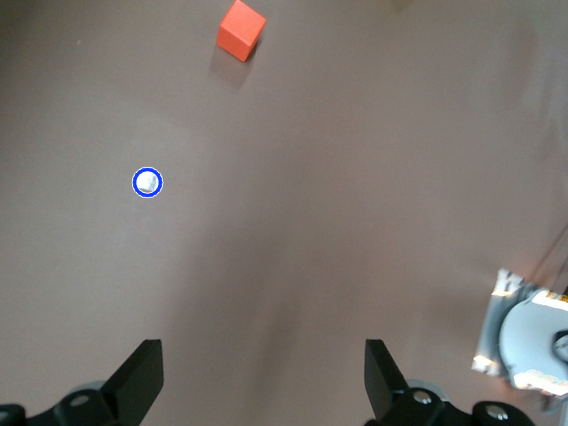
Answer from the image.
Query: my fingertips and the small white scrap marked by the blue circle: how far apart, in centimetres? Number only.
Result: 36
